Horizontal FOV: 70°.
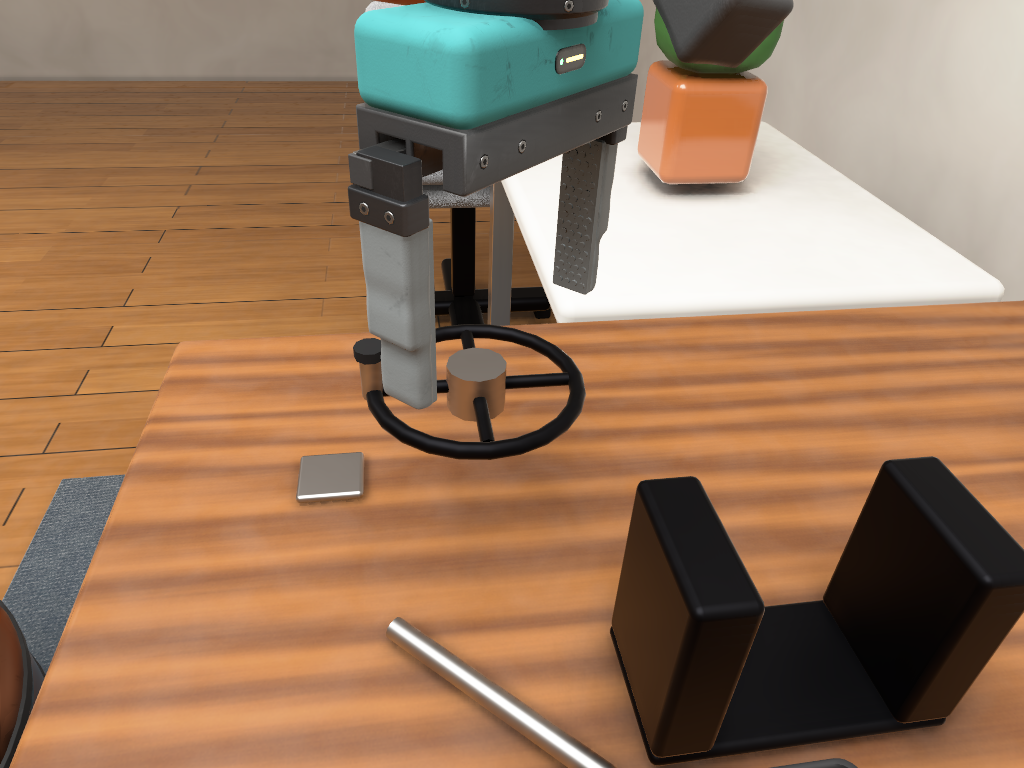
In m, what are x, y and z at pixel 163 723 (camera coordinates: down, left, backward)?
(0.212, 0.217, -0.453)

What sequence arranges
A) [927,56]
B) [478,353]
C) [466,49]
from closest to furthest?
[466,49]
[478,353]
[927,56]

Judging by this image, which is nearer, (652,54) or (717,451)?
(717,451)

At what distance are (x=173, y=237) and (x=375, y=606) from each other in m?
2.64

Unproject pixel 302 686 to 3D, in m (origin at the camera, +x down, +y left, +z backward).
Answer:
(0.198, 0.137, -0.477)

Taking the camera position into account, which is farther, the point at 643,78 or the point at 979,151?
the point at 643,78

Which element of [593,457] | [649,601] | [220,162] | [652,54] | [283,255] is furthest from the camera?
[220,162]

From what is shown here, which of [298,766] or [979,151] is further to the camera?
[979,151]

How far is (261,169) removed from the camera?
3399 mm

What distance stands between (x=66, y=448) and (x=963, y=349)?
1887 millimetres

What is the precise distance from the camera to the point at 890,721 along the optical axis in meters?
0.46

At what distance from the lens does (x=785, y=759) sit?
450mm

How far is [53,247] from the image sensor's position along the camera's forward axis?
2.67 metres

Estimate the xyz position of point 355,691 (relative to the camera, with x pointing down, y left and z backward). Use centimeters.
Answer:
(20.1, 10.2, -47.6)

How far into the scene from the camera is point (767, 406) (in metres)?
0.75

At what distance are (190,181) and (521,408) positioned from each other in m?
3.04

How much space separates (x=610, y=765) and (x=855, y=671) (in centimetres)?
18.5

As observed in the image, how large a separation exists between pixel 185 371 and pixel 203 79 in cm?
462.4

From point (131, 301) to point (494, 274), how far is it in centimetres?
137.6

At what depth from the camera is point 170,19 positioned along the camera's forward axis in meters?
4.42

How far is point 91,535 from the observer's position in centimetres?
155.3

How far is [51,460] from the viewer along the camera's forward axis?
175.3cm

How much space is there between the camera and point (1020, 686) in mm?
497
